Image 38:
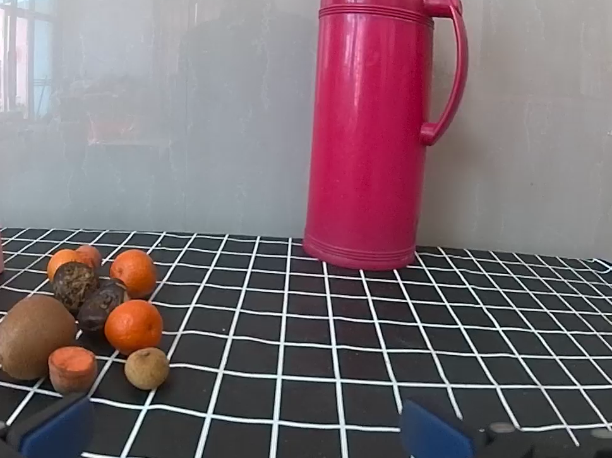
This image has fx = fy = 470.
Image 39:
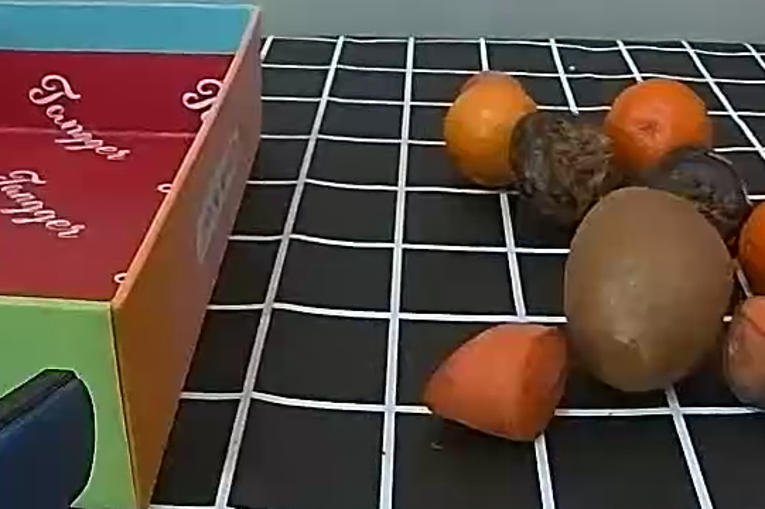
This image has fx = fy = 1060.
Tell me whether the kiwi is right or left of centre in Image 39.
Right.
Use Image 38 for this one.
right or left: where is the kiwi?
Left.
